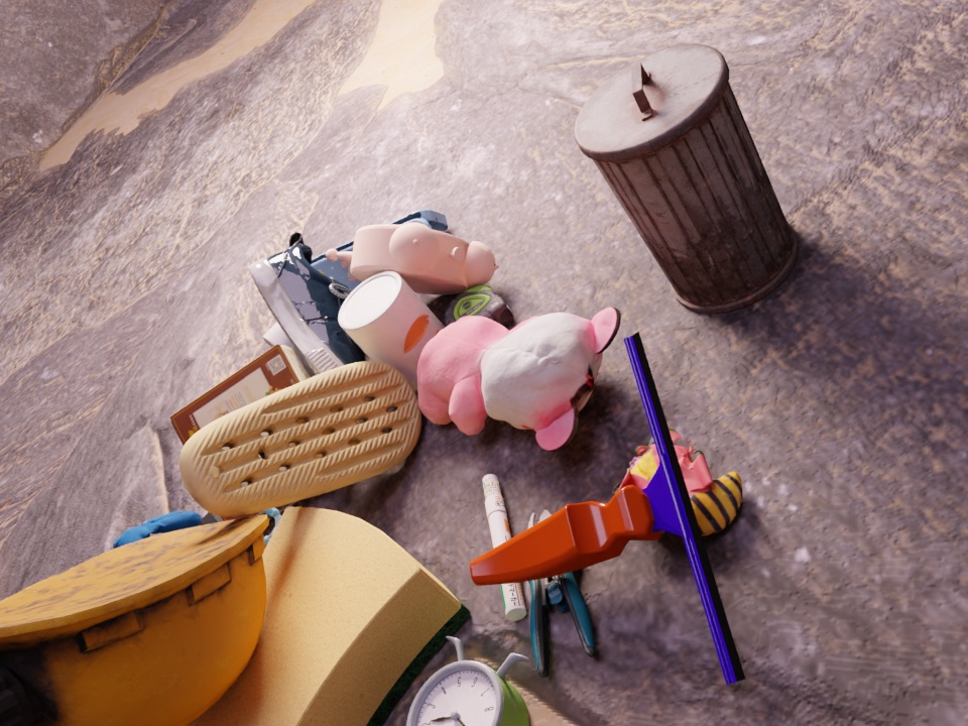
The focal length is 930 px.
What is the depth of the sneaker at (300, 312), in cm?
101.1
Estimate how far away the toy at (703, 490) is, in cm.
69.4
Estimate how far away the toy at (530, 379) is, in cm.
84.9
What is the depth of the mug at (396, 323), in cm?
96.9
